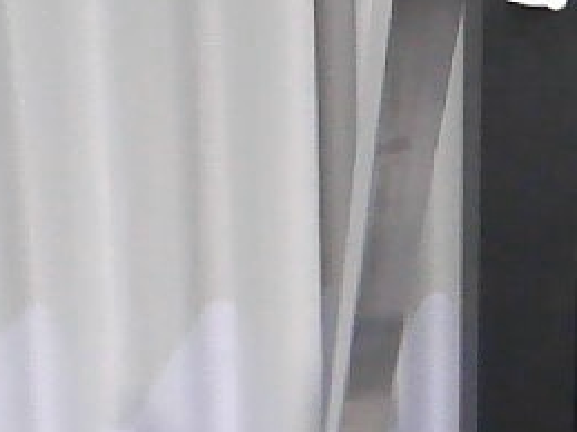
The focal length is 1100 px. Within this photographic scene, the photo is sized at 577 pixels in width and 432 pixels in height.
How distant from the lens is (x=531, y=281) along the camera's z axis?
21.7 centimetres

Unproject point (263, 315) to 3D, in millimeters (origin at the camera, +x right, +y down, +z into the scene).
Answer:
(-22, 86, 946)

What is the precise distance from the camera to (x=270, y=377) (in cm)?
95.7

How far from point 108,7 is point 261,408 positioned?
1.184 ft

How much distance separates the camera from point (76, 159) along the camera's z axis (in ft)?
3.069

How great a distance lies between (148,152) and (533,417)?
2.340 feet

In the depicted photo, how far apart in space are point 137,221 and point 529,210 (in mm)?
748

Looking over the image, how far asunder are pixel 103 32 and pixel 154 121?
0.251 feet

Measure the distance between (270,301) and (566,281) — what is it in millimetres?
735

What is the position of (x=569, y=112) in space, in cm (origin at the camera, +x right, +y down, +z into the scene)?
(5.5, -2.0, 21.3)

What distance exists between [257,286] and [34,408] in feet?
0.745

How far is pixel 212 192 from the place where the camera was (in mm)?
928

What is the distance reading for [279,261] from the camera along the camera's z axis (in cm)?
93.7

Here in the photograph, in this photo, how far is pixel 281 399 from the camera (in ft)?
3.158

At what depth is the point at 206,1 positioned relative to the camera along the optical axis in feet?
2.863

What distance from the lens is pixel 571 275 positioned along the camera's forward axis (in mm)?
217

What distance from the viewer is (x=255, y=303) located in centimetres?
93.9

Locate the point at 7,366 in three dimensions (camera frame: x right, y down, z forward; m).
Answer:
(-0.245, 0.132, 0.976)
